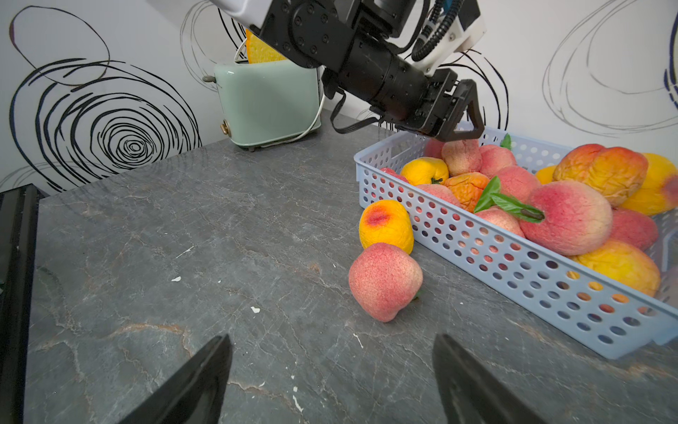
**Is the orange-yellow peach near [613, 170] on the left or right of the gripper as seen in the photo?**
right

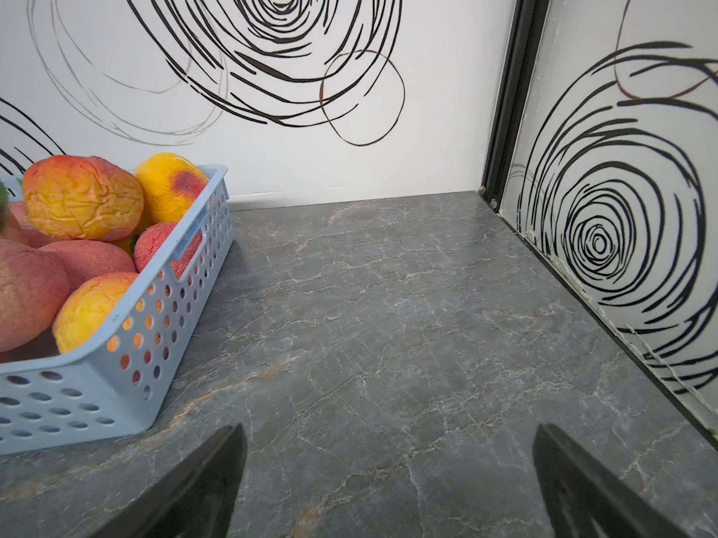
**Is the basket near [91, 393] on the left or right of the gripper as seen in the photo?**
left

